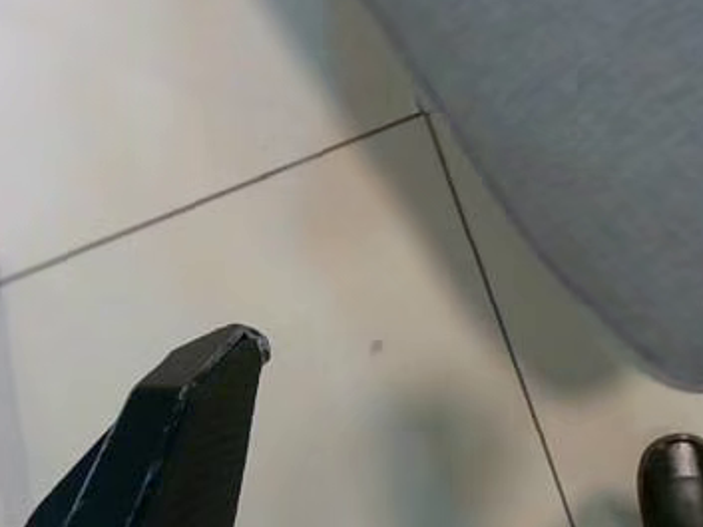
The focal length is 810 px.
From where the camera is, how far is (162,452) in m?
0.081

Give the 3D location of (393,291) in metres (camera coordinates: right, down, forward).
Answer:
(0.035, 0.023, 0.668)

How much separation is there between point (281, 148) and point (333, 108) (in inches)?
2.17

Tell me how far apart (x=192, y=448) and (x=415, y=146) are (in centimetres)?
58.5

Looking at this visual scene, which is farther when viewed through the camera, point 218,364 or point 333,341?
point 333,341

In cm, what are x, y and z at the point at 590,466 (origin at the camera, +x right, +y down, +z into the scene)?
(19.0, 16.2, 62.5)

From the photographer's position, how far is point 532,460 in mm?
635

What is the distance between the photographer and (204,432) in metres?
0.090

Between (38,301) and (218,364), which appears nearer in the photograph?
(218,364)

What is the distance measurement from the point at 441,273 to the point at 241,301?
0.575 feet

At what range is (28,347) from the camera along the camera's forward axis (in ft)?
2.556

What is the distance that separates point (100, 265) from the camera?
0.755 metres

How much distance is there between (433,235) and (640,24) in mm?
413

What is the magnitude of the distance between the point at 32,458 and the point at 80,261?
7.42 inches

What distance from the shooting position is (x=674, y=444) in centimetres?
60.3

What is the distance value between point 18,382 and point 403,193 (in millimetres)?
400

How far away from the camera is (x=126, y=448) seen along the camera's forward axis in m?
0.082

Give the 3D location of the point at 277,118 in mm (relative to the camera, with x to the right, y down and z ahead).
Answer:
(-60, -121, 693)

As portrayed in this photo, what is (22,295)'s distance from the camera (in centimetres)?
78.2

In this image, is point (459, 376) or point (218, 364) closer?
point (218, 364)

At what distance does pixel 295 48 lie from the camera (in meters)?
0.691
